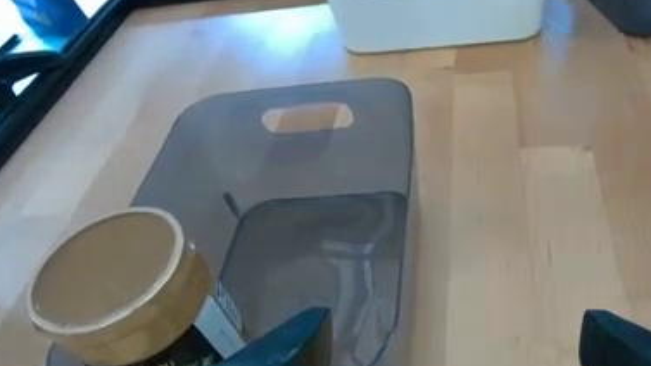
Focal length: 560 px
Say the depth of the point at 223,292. ~24.1 centimetres.
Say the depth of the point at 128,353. ~20.7 centimetres.
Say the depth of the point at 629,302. ~27.2 centimetres.
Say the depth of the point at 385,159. ~36.0 centimetres.
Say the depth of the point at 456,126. ~41.9 centimetres.
